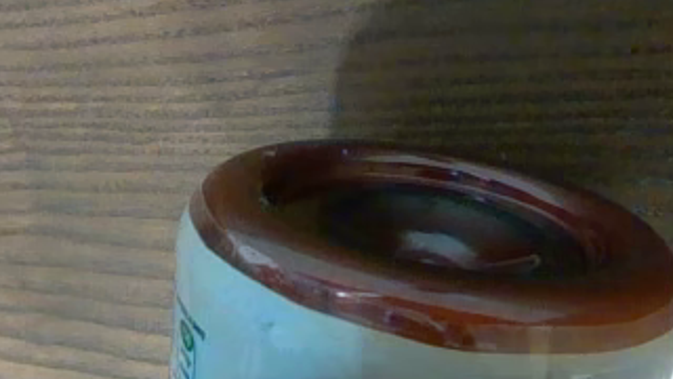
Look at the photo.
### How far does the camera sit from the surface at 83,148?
about 0.159 meters

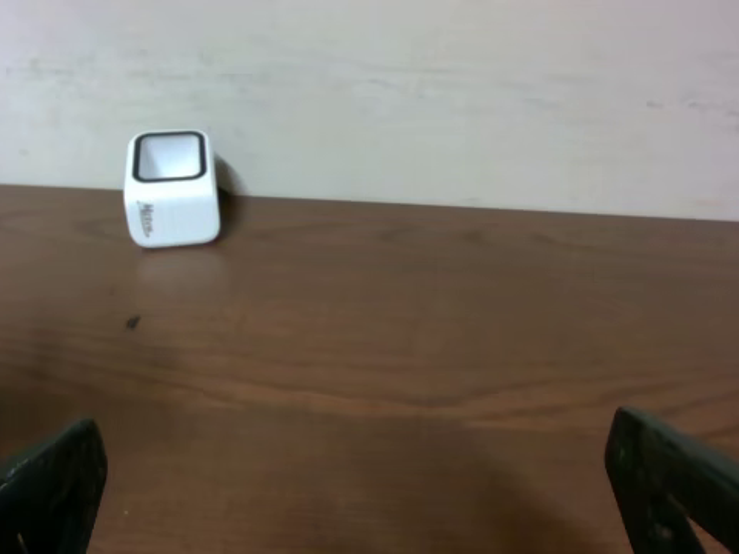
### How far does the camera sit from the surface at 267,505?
about 0.261 meters

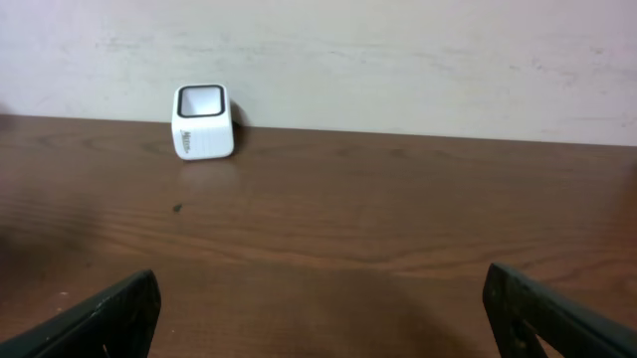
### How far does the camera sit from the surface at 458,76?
about 0.526 meters

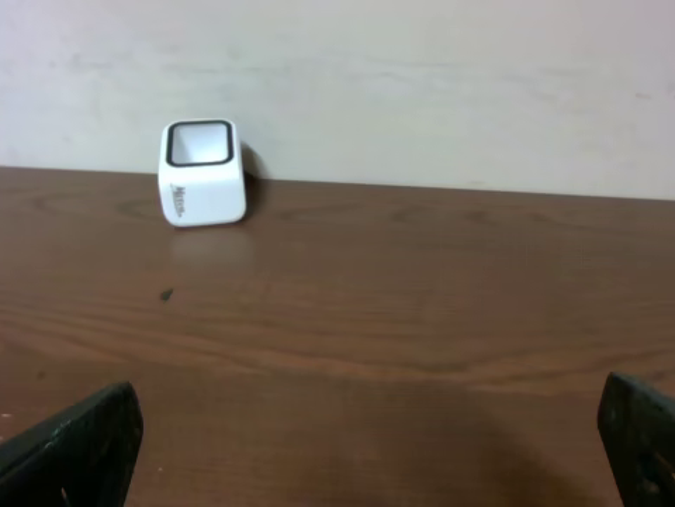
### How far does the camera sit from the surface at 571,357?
about 0.332 meters

